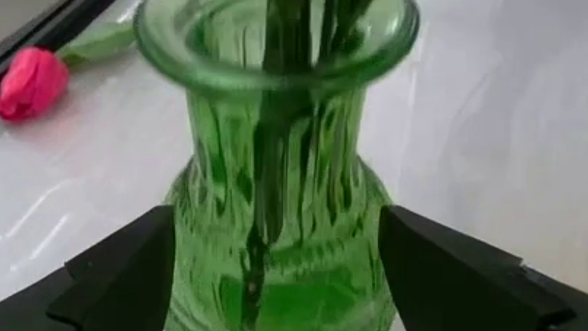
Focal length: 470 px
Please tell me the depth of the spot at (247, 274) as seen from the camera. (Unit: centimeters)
12.0 centimeters

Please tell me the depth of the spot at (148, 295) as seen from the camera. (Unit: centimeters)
8.2 centimeters

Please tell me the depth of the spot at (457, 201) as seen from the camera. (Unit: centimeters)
23.1 centimeters

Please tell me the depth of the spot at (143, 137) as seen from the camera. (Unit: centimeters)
25.6 centimeters

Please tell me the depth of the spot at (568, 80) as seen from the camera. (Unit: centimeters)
29.2 centimeters

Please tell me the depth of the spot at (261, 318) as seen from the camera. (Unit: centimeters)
12.5 centimeters

